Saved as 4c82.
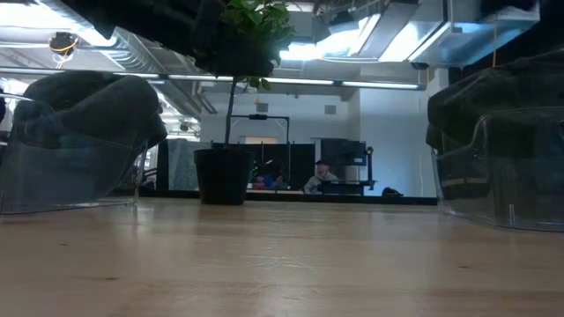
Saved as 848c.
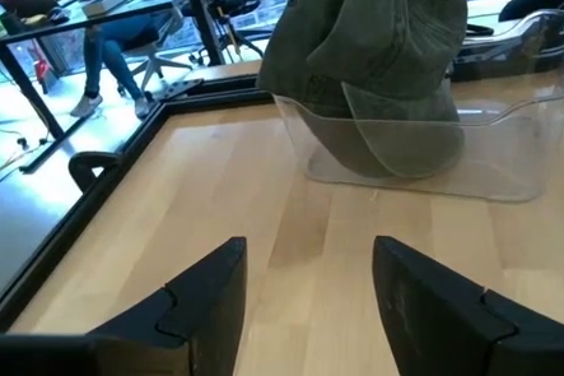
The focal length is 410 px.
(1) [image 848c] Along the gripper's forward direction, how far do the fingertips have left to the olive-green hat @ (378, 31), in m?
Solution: 0.24 m
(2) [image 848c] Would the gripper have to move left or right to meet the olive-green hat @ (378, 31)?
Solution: right
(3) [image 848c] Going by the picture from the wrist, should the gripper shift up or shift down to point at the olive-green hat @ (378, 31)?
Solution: up
